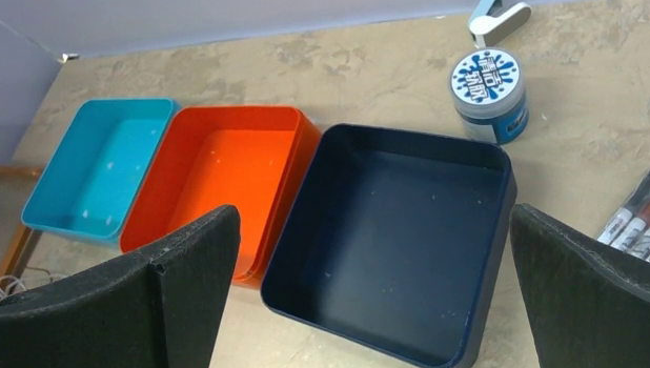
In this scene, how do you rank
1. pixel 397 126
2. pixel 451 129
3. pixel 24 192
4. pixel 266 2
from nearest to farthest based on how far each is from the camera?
pixel 451 129
pixel 397 126
pixel 266 2
pixel 24 192

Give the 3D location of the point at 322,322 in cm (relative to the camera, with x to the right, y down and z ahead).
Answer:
(-0.1, 12.8, 43.0)

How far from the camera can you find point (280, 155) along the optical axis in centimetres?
53.7

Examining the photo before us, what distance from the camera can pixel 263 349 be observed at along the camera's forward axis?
44.9cm

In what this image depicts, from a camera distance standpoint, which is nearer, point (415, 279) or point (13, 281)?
point (415, 279)

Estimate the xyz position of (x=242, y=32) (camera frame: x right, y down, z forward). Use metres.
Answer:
(-0.117, -0.218, 0.664)

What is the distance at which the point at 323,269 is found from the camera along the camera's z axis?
0.45 metres

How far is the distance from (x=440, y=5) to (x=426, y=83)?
106 mm

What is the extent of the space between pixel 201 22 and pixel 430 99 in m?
0.38

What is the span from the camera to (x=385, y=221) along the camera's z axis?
44.2cm

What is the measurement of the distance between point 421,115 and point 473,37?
10.1 cm

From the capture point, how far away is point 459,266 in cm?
39.1

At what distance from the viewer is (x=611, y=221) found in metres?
0.34

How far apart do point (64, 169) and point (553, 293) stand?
2.217 ft

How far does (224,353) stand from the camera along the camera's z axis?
1.534 feet

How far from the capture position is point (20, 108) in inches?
33.81

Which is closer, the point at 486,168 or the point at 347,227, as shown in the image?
the point at 486,168

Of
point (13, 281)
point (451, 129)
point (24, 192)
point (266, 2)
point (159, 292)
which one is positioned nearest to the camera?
point (159, 292)

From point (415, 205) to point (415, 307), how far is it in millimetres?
96

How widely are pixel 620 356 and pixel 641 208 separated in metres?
0.32

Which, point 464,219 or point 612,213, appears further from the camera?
point 464,219

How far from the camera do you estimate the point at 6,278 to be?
0.65 m

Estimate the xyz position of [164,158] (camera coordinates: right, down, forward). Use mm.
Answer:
(-184, -30, 554)
